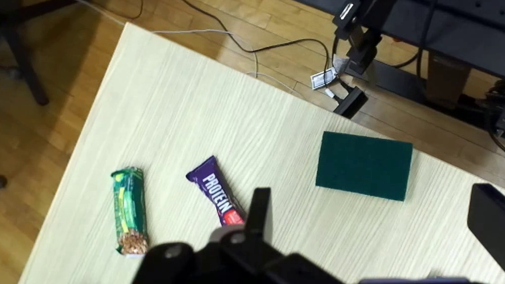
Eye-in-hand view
Q1. In a horizontally flipped copy of this image, which side of the green bar at pixel 128,211 would the sponge be on, left or right?
Options: left | right
A1. left

Q2. Does nudging the green bar at pixel 128,211 toward the right edge of the picture mean closing in on the sponge sideways?
Options: yes | no
A2. yes

Q3. Looking from the camera, should the label 'the black perforated platform is on the left of the purple protein bar at pixel 217,190' be rejected?
Options: no | yes
A3. yes

Q4. Using pixel coordinates with the origin at the top-left corner, does the purple protein bar at pixel 217,190 have a smaller x value than the black perforated platform?
Options: yes | no
A4. yes

